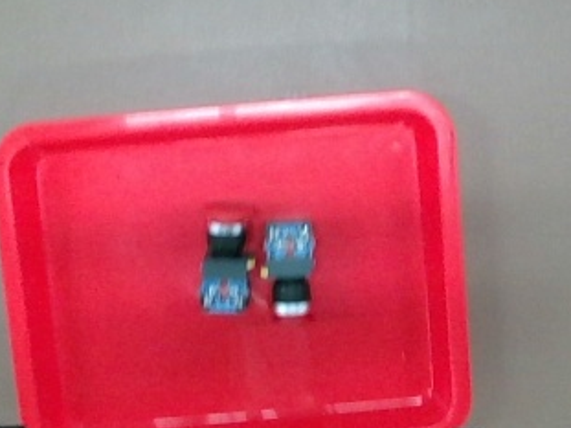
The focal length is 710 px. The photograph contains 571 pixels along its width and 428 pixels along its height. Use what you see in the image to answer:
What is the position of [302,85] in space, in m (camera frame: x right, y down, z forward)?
(0.012, -0.095, 0.523)

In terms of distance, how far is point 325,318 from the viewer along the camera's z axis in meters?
0.554

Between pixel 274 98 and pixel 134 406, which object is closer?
pixel 274 98

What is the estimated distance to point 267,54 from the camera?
51.9 centimetres

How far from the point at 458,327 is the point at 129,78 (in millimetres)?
304

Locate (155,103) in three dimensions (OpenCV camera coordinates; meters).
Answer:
(-0.097, -0.082, 0.525)

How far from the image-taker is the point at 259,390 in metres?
0.565

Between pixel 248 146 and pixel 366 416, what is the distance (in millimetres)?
227

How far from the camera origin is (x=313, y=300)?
0.551m

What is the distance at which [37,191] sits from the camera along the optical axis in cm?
53.4

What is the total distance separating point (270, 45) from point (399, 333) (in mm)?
241

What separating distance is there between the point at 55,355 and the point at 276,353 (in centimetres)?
17.0

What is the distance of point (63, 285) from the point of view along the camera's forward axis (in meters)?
0.547

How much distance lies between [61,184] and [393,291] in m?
0.265

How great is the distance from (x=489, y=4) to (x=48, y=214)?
0.363m

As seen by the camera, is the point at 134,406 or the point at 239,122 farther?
the point at 134,406

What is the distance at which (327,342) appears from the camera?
55.8 centimetres

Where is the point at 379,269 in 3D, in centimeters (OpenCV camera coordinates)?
(7.1, 4.2, 54.7)

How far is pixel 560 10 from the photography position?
514 millimetres

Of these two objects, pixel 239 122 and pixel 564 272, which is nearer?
pixel 239 122

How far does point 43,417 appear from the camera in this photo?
540mm
